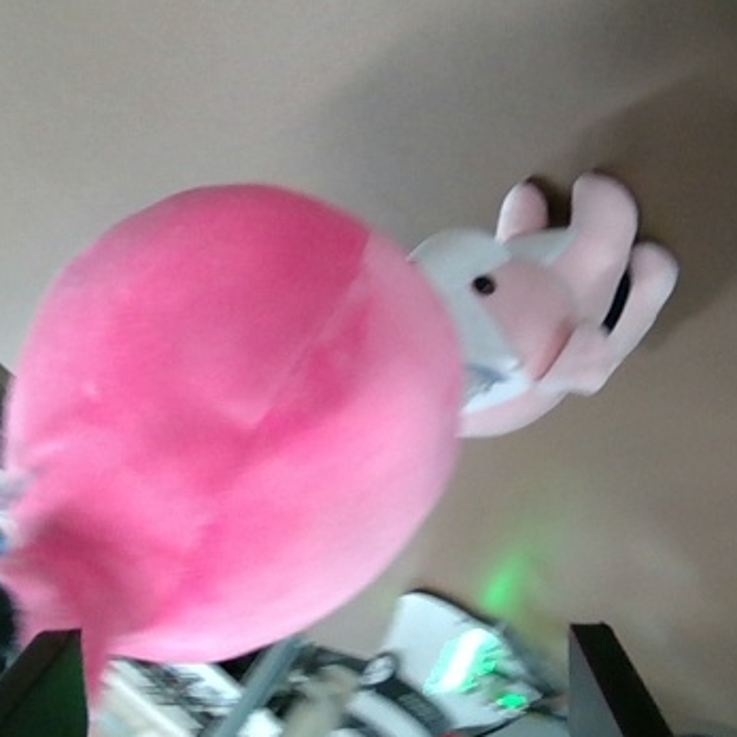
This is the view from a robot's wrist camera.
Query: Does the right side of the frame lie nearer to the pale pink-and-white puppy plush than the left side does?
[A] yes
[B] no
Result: A
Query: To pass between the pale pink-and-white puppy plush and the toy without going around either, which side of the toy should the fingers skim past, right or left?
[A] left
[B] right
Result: B
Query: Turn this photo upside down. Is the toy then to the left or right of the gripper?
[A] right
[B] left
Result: A
